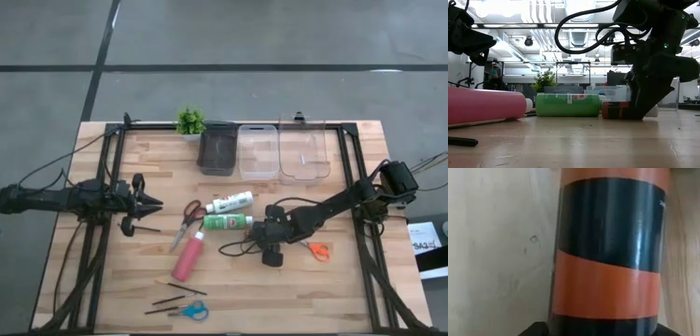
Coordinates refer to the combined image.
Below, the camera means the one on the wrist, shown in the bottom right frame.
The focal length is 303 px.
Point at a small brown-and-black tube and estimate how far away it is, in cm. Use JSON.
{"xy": [605, 271], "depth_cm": 8.1}
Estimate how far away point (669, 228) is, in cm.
11.0
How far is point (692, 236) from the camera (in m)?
0.110
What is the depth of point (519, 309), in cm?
10.7
